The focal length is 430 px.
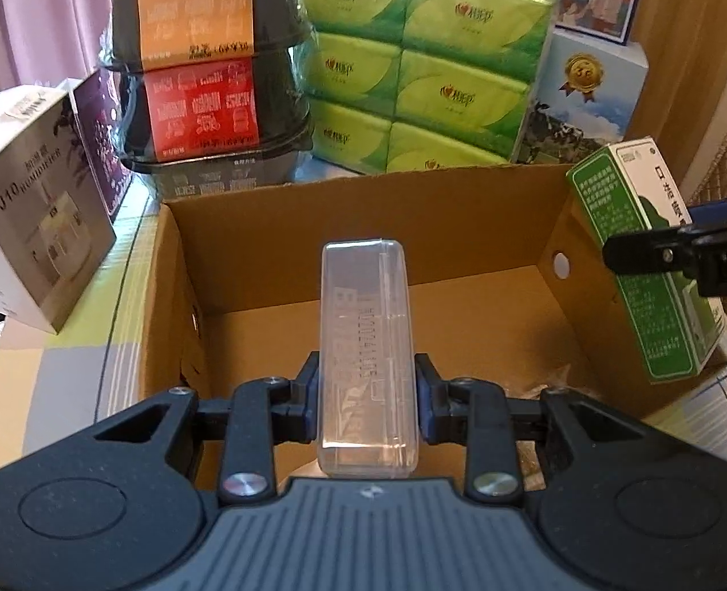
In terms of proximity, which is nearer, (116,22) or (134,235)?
(116,22)

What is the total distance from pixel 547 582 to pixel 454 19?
1.302ft

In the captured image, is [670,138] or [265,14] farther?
[670,138]

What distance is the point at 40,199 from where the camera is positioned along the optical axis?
27.4cm

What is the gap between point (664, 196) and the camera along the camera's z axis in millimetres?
170

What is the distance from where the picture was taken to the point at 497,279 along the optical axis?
1.325 ft

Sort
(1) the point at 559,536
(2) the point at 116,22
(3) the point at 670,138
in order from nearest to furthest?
(1) the point at 559,536, (2) the point at 116,22, (3) the point at 670,138

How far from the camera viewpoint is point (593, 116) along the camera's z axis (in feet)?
1.363

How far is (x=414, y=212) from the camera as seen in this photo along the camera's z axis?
1.047ft

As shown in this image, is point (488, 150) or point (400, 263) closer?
point (400, 263)

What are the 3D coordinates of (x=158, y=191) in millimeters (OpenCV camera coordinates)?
(-216, -105, 403)

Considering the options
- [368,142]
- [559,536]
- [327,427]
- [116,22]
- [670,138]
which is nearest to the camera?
[559,536]

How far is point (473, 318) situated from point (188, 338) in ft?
0.791

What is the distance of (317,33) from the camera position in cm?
39.0

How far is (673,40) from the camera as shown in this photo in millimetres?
501

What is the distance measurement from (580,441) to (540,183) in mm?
301

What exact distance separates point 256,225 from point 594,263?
275 mm

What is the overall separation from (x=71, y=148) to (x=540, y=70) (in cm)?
43.2

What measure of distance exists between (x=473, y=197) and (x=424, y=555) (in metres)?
0.304

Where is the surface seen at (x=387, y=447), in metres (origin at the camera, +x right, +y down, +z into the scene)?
(0.007, 0.043, 0.115)

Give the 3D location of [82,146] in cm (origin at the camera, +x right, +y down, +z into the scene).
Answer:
(-26.0, -13.1, 31.4)

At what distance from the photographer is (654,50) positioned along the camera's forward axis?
51.1 cm

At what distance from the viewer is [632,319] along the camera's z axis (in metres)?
0.181
